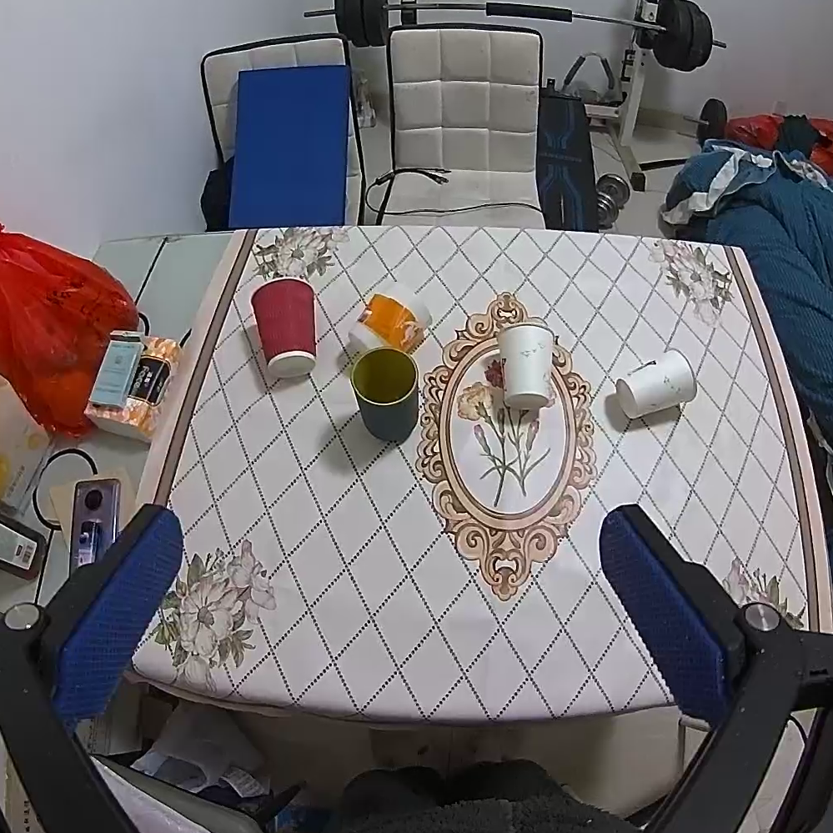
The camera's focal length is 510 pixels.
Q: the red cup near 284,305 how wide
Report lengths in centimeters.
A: 7.2
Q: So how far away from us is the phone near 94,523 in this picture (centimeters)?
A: 53.9
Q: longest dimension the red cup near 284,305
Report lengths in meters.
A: 0.128
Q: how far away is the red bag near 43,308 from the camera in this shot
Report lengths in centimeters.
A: 56.3
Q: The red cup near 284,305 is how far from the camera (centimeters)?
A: 63.1
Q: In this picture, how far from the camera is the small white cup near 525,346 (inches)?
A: 22.9
